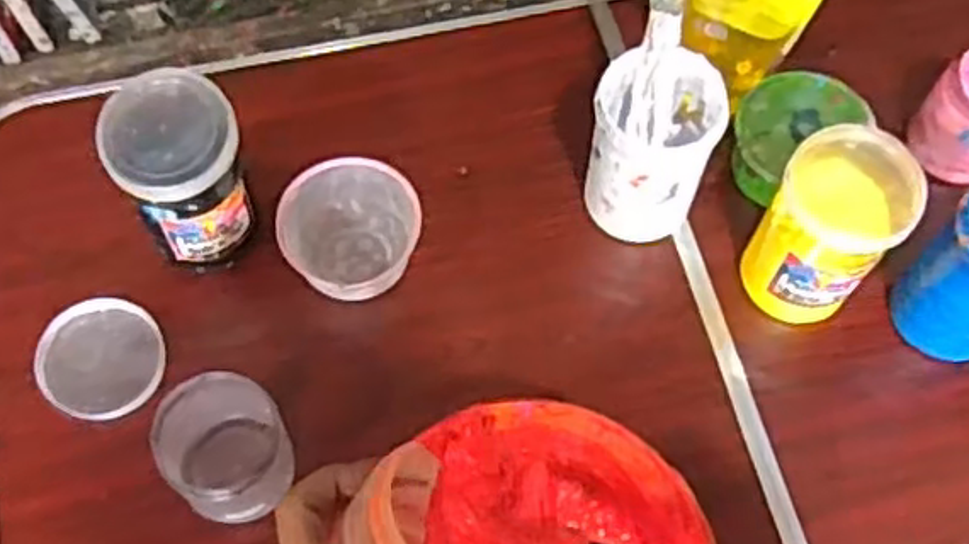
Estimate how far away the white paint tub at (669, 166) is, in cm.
84.4
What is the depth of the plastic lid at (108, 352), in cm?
84.0
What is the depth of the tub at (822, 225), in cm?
82.2
